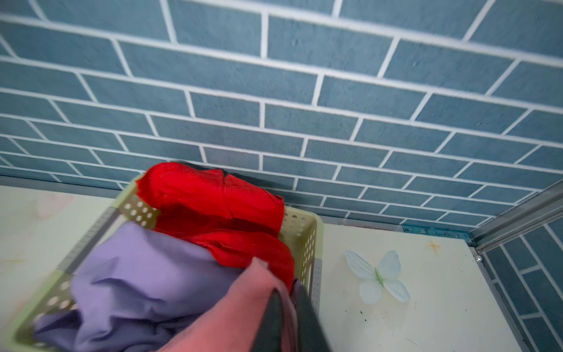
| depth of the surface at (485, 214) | 38.9 cm |
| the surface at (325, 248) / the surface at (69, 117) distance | 43.5 cm |
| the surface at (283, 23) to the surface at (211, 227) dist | 28.3 cm |
